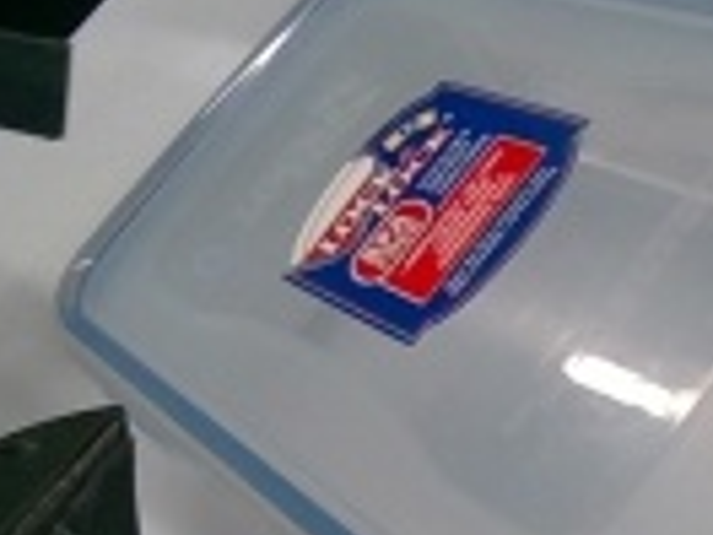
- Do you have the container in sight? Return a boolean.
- true
